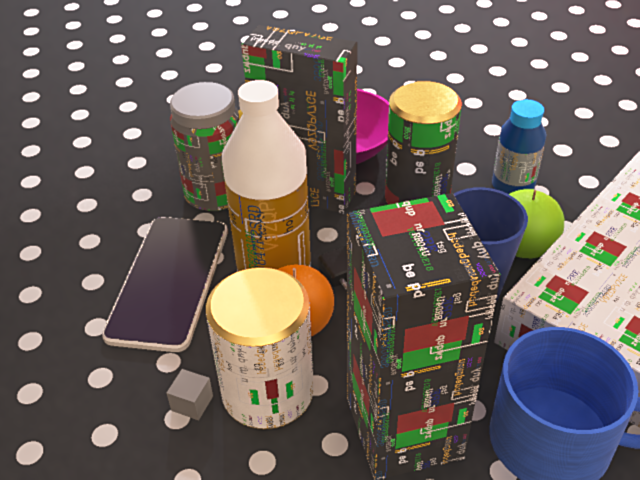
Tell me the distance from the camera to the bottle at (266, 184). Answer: About 610 millimetres.
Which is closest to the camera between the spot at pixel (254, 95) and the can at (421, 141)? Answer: The spot at pixel (254, 95).
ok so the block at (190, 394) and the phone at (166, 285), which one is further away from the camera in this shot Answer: The phone.
